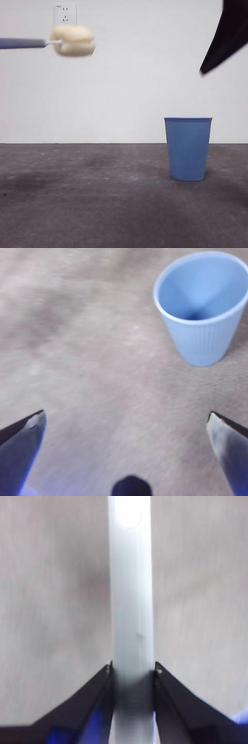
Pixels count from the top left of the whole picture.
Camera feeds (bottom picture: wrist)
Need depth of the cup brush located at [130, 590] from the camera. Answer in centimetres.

11.2 cm

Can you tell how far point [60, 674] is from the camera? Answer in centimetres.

31.1 cm

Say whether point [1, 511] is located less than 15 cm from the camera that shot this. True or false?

False

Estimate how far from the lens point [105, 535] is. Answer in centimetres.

34.6 cm

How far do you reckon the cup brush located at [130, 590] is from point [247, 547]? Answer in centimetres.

27.7 cm

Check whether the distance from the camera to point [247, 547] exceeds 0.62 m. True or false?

False

